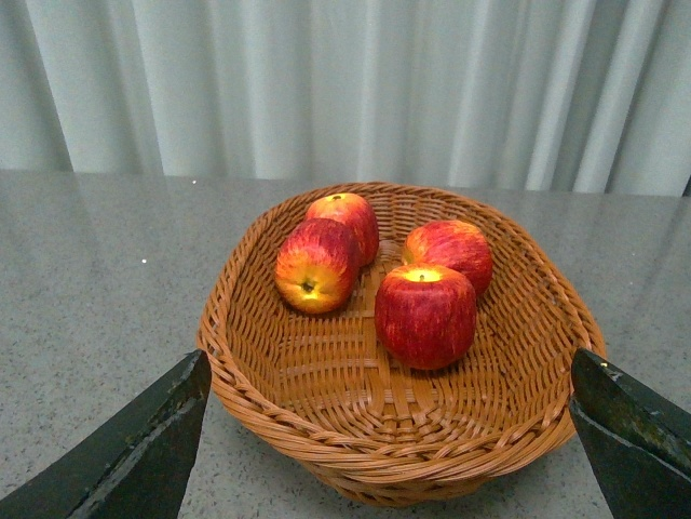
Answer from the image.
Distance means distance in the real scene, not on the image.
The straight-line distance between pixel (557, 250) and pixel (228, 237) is 0.37 metres.
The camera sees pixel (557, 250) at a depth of 0.48 metres.
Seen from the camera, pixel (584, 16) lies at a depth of 0.54 metres.
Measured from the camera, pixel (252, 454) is 0.25 metres away.
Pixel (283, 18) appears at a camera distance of 0.58 metres.
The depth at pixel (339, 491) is 0.22 metres.
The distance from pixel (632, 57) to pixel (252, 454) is 0.66 metres.
